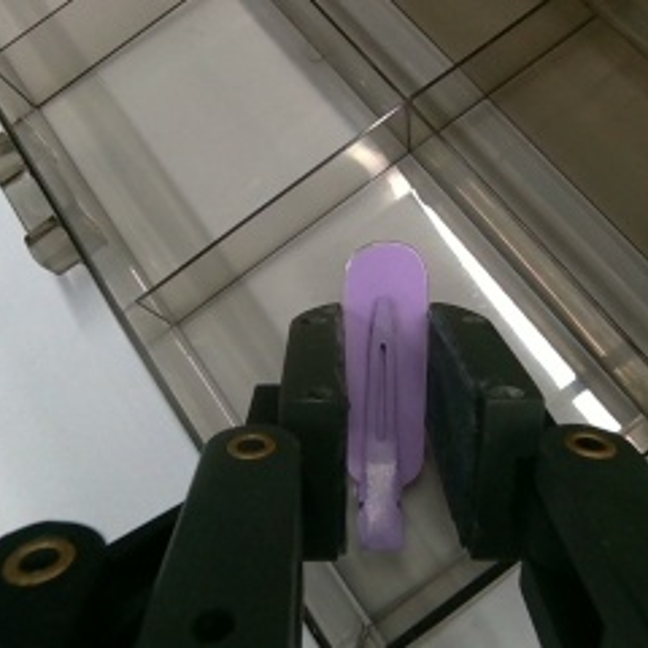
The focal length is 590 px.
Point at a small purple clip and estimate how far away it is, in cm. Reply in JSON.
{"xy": [384, 282], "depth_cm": 9.4}
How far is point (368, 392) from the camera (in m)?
0.093
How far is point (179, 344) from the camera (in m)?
0.124
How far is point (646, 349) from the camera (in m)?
0.112
